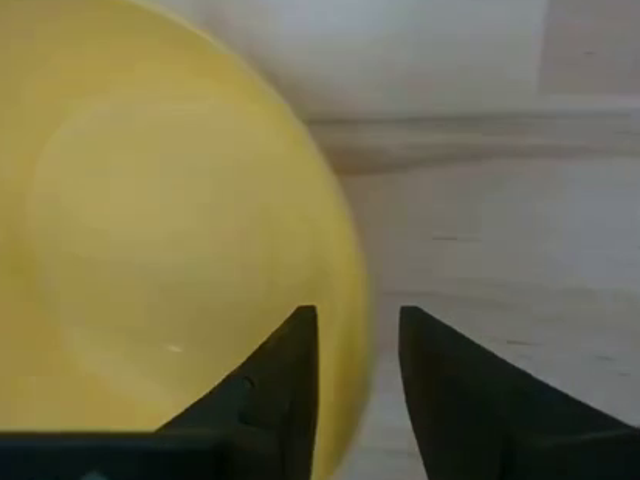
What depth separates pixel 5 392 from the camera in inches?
5.71

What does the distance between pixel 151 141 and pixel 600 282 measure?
0.119 metres

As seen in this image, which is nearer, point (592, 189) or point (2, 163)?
point (592, 189)

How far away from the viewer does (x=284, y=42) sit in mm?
122

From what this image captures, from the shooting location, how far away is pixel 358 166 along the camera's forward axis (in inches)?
4.90

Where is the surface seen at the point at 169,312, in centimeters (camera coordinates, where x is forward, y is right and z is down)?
(14.8, -4.5, 2.1)

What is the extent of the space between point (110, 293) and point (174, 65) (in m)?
0.071

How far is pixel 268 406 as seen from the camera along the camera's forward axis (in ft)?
0.209

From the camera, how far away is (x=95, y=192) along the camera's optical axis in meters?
0.144

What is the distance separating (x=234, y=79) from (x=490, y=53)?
6.0 centimetres

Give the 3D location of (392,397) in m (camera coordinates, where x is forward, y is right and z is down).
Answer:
(0.136, 0.020, 0.042)

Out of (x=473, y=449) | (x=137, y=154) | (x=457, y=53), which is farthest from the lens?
(x=137, y=154)

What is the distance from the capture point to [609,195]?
0.114m

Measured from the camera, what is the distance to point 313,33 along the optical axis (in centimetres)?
12.0

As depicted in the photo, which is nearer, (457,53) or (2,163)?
(457,53)

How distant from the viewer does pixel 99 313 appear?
153mm

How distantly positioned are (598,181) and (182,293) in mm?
112

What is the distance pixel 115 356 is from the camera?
0.155 metres

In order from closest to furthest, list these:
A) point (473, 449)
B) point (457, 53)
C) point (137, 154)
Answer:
1. point (473, 449)
2. point (457, 53)
3. point (137, 154)

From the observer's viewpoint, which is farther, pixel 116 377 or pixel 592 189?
pixel 116 377

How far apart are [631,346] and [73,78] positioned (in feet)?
0.505

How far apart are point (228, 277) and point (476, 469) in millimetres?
90

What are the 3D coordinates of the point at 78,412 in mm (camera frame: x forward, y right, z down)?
(151, -74, 53)
